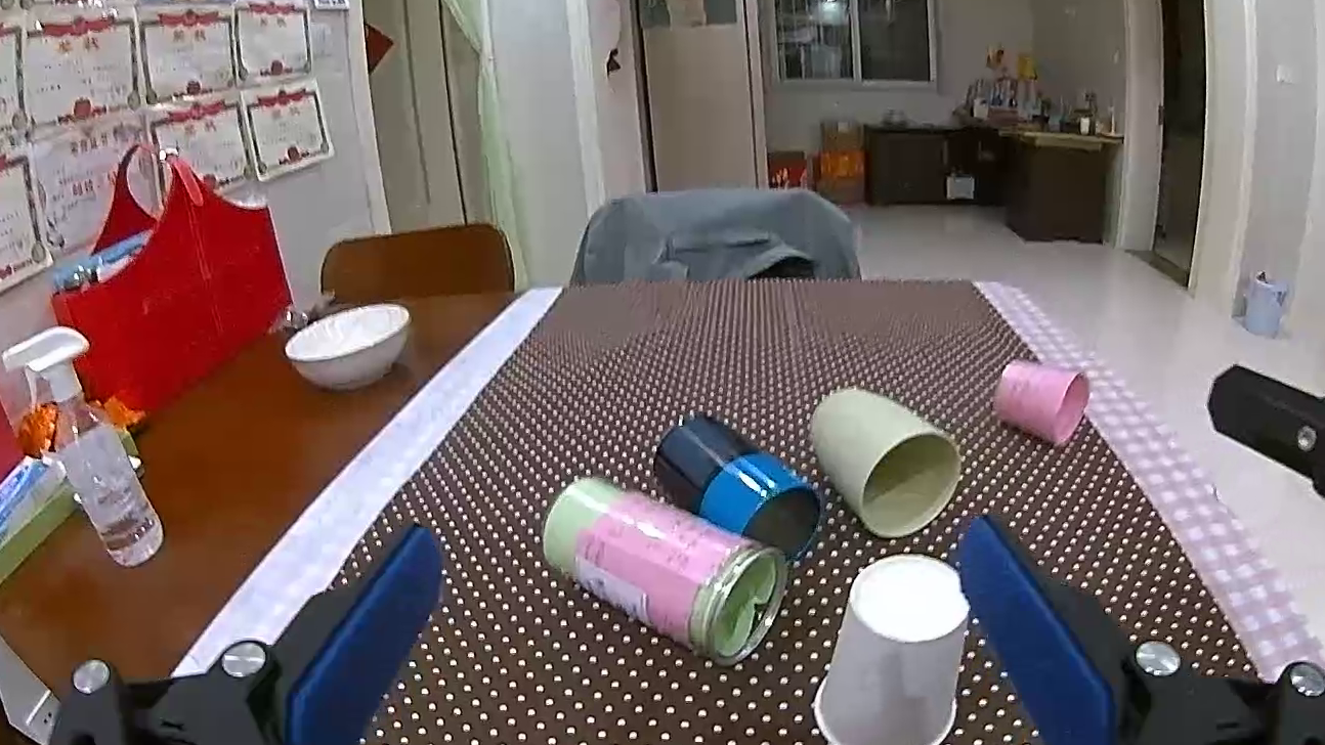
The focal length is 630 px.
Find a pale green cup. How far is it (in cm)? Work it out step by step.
Position in the image: (859, 430)
Endpoints: (837, 490), (926, 422)
Apparent size = √((926 − 837)² + (490 − 422)²) = 112 px
Physical size ≈ 7.2 cm
Depth = focal length × physical size ÷ apparent size = 630 × 7.2 ÷ 112 = 40.5 cm
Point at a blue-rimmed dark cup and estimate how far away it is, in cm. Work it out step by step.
Position in the image: (712, 472)
Endpoints: (660, 441), (816, 530)
Apparent size = √((816 − 660)² + (530 − 441)²) = 180 px
Physical size ≈ 12.0 cm
Depth = focal length × physical size ÷ apparent size = 630 × 12.0 ÷ 180 = 42.0 cm
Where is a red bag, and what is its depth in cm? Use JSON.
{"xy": [206, 287], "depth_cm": 74.8}
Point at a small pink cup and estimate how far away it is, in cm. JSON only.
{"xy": [1036, 397], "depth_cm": 46.6}
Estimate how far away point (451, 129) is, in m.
2.324
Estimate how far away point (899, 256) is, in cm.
351.7
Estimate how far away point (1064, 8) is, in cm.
368.7
